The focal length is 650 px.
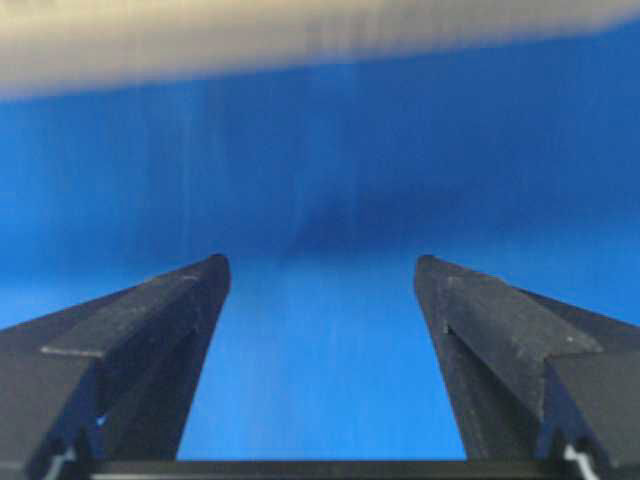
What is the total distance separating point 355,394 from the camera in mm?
190

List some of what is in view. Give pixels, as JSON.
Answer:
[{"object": "blurred tan band", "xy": [301, 41]}]

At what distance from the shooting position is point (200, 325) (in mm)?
146

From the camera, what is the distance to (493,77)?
172mm

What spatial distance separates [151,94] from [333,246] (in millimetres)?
64

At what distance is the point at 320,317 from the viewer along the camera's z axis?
0.609 feet

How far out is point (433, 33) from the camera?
6.68 inches

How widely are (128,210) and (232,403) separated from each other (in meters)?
0.063

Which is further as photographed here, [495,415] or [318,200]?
[318,200]

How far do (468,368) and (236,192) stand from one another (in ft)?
0.264

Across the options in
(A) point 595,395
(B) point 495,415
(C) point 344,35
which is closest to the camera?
(A) point 595,395

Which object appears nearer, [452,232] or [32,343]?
[32,343]

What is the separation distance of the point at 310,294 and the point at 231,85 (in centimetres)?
6.1

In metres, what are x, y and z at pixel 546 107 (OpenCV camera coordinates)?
(0.062, -0.038, 0.173)

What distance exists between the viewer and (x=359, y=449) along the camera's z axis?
0.194 meters

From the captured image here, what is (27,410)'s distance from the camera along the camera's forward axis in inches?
3.00

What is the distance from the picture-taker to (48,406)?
3.02 inches

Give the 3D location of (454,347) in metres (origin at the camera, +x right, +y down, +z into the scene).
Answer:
(0.029, 0.021, 0.138)
